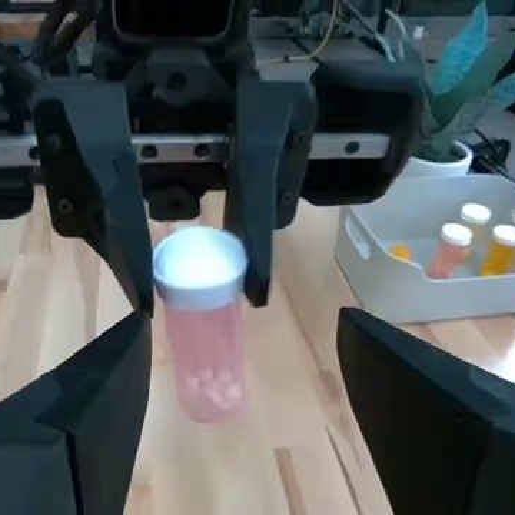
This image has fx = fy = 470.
For the fingers to line up with the medicine bottle @ (202,341), the hand should shift 13 mm left.
Depth-wise, along the approach, the medicine bottle @ (202,341) lies in front of the fingers by 8 mm.
